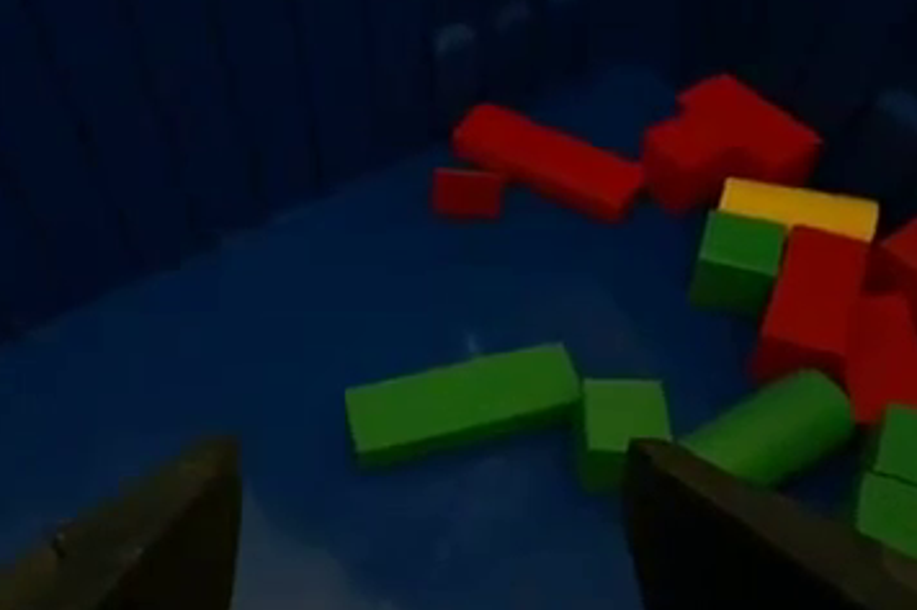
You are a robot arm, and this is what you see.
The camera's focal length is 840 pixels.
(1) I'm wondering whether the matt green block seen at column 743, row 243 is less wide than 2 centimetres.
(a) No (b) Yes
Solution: (a)
